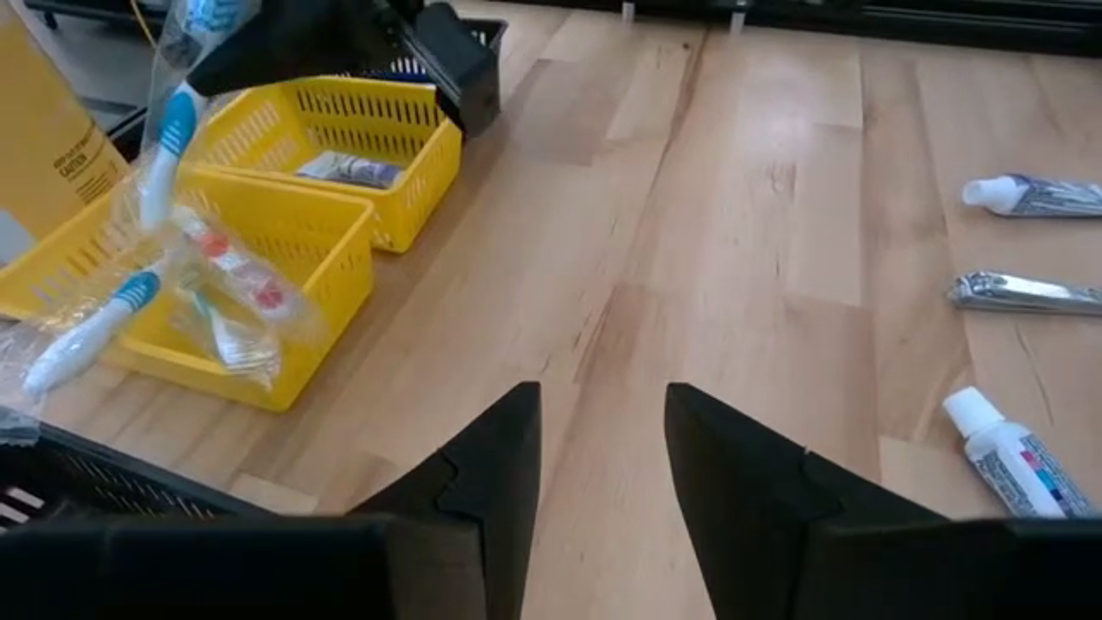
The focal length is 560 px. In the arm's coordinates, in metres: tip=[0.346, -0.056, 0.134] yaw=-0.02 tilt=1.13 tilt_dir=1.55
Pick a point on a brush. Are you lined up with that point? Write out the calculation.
Brush: pixel (173, 119)
Where the gripper would land if lowered vertically: below the image
Error right in the image ~ -0.174 m
Error up in the image ~ 0.160 m
Image right, in the arm's axes = (cos(yaw), sin(yaw)) = (cos(-0.02), sin(-0.02)) = (1.000, -0.020)
Image up, in the arm's axes = (-sin(yaw), cos(yaw)) = (0.020, 1.000)
Move = error right * image right + error up * image up = -0.174 * (1.000, -0.020) + 0.160 * (0.020, 1.000) = (-0.171, 0.163) m
New position = tip + move = (0.346, -0.056) + (-0.171, 0.163) = (0.175, 0.107) m
Distance to move = sqrt((-0.171)**2 + 0.163**2) = 0.236 m
Lined up (within 0.02 m)? 0.236 >= 0.02, so no
